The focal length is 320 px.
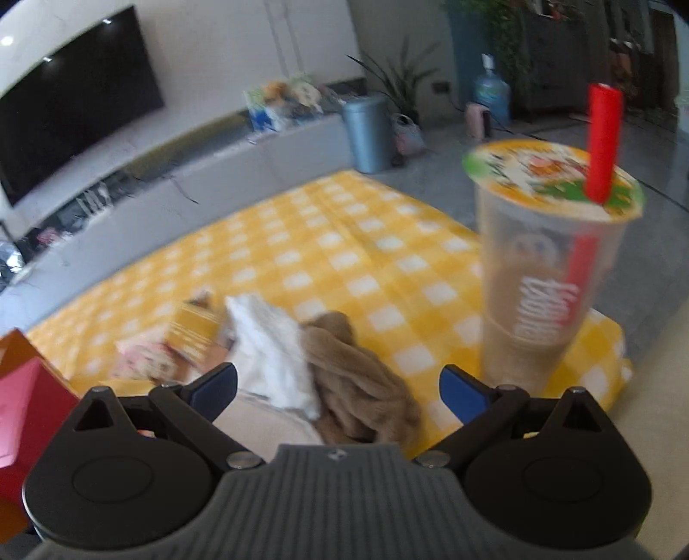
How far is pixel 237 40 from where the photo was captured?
125.0 centimetres

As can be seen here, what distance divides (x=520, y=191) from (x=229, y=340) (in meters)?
0.25

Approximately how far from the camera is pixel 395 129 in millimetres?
1526

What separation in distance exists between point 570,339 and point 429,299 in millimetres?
166

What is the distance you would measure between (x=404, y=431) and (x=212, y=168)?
1552mm

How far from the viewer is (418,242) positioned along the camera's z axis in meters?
0.37

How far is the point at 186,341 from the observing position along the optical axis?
27.6 cm

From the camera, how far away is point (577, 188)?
0.10 metres

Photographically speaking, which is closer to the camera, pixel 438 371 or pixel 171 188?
pixel 438 371

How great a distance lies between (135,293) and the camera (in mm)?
436

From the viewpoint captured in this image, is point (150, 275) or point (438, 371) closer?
point (438, 371)

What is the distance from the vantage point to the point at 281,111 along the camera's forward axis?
4.866 feet

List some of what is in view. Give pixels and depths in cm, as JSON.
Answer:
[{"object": "tall milk-tea cup", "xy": [542, 275], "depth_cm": 11.2}]

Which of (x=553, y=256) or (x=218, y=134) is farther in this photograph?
(x=218, y=134)

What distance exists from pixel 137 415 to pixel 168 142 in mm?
1816

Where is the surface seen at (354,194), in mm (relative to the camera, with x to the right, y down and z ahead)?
(22, -153, 499)

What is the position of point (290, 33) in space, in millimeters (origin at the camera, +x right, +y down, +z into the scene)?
(-274, -1400, 1327)

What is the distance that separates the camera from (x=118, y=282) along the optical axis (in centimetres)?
48.0
